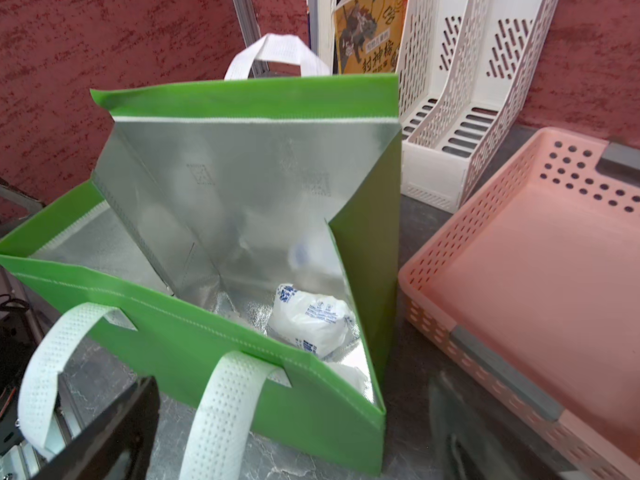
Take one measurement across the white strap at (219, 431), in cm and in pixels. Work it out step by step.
Actual span ≈ 2.3 cm
Edge pixels: (193, 422), (246, 441)
Apparent span = sqrt((246 - 193)^2 + (441 - 422)^2) = 56 px
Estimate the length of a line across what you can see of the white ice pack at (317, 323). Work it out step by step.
Actual span ≈ 8.8 cm
Edge pixels: (273, 304), (346, 336)
Apparent span = sqrt((346 - 273)^2 + (336 - 304)^2) = 80 px
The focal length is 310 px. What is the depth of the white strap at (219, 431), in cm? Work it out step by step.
Distance from the camera = focal length * actual span / apparent span = 310 * 2.3 / 56 = 12.7 cm
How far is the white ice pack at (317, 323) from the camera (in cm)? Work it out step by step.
Distance from the camera = focal length * actual span / apparent span = 310 * 8.8 / 80 = 34.1 cm
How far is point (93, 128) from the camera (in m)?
0.669
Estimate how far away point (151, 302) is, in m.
0.164
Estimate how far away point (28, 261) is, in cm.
18.2
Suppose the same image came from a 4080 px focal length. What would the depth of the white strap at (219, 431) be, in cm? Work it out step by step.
Distance from the camera = focal length * actual span / apparent span = 4080 * 2.3 / 56 = 167.6 cm
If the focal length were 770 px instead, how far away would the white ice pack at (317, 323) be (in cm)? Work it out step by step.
Distance from the camera = focal length * actual span / apparent span = 770 * 8.8 / 80 = 84.7 cm
